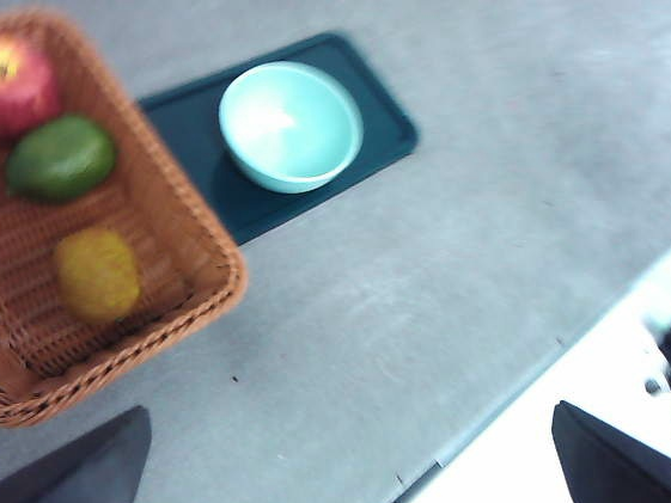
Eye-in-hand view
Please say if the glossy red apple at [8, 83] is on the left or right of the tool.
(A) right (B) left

(B)

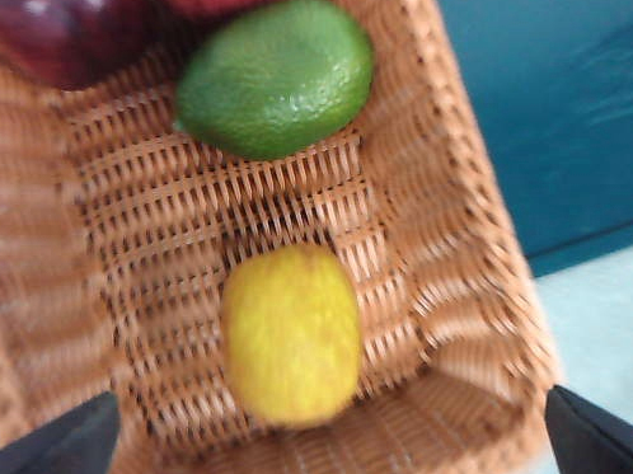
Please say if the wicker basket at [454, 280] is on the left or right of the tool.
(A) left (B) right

(B)

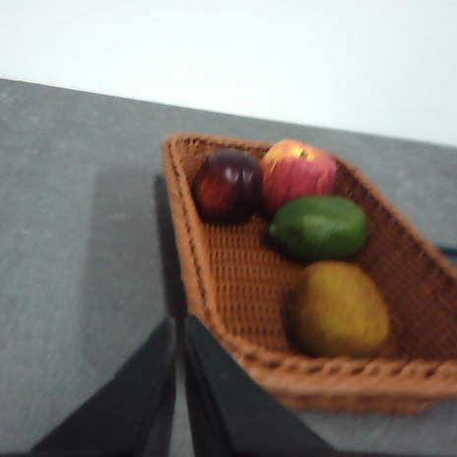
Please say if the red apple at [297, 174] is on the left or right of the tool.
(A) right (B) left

(A)

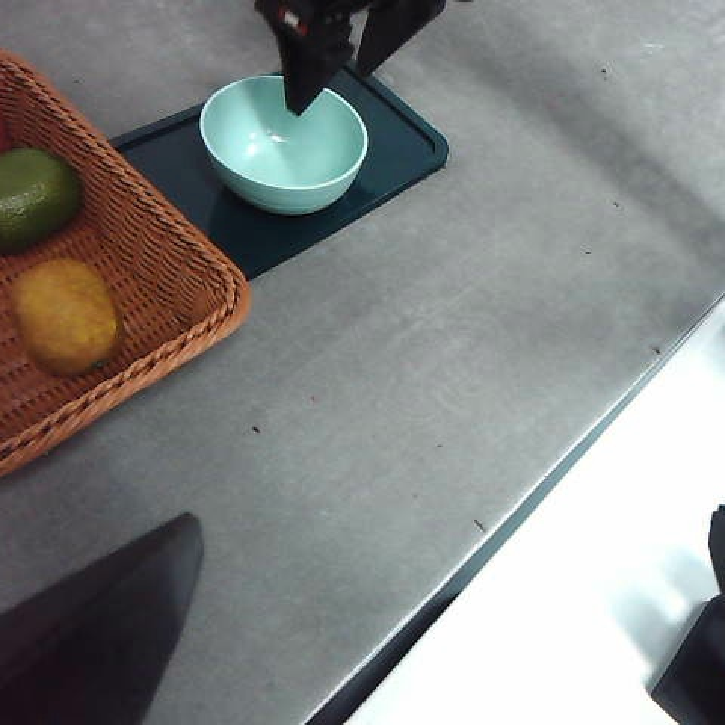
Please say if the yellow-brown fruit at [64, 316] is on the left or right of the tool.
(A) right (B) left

(B)

